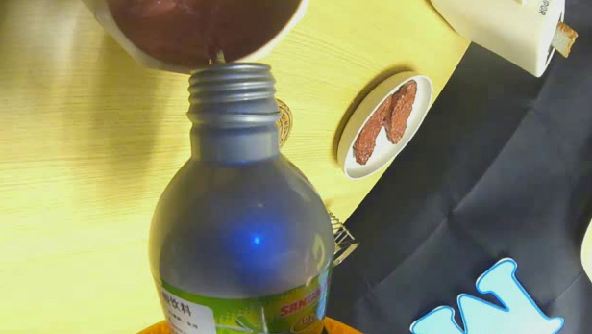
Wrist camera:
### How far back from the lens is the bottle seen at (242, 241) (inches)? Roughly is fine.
3 inches.

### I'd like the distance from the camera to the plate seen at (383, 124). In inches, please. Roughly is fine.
18 inches.

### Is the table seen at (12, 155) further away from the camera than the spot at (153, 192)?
No.

